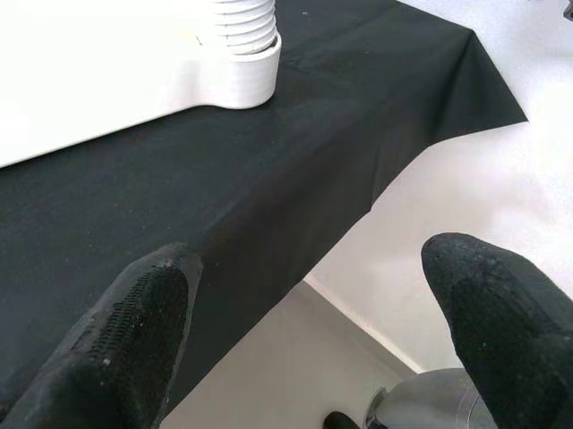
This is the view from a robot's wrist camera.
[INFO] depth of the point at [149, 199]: 203 mm
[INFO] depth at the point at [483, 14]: 413 mm
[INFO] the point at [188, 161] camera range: 225 mm
